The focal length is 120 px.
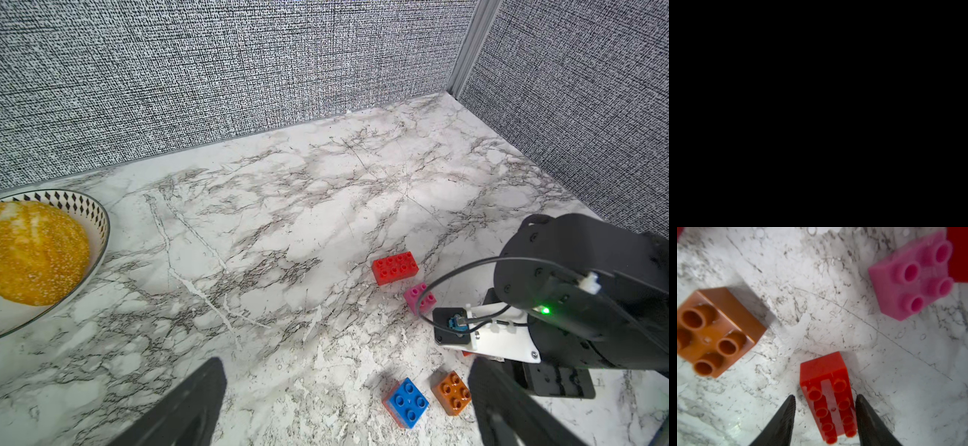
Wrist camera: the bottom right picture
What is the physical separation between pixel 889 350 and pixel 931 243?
7.1cm

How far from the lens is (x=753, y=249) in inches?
2.58

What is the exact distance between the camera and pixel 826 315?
0.09m

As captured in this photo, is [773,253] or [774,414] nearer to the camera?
[773,253]

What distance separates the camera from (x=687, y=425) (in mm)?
101

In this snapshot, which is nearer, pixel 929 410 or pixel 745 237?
pixel 745 237

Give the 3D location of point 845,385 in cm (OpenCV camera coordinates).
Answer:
(1.5, 2.9, 7.8)

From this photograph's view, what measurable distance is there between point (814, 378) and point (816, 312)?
0.04 meters

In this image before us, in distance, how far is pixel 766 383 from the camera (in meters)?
0.10

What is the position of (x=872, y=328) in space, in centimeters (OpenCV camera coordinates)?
(3.9, -0.6, 9.4)

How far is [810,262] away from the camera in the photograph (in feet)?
0.23

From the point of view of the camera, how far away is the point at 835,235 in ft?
0.22

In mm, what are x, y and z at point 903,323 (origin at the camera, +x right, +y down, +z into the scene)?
(65, -10, 96)

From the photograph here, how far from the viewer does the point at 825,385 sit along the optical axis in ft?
0.26

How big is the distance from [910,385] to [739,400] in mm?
158

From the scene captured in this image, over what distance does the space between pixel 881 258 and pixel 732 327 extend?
9.3 cm

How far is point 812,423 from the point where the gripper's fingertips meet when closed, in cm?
4.2

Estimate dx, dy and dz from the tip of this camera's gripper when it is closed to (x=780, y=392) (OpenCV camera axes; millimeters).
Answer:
(-38, -5, 7)

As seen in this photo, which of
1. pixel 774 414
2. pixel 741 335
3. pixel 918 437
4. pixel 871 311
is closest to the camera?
pixel 741 335

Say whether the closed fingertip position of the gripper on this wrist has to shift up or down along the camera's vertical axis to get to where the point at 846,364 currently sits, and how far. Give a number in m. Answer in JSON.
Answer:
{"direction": "up", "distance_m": 0.027}

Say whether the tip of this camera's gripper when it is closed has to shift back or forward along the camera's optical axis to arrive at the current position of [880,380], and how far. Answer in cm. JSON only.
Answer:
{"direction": "forward", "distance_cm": 1.8}

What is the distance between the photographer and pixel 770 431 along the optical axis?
0.211 feet

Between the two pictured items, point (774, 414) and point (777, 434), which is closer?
point (777, 434)

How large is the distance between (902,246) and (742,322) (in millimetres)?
103

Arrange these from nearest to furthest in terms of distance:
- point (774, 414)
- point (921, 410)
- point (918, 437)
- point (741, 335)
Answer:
1. point (741, 335)
2. point (774, 414)
3. point (921, 410)
4. point (918, 437)

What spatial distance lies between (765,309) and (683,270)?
0.138ft

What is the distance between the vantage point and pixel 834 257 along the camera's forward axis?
0.07 m
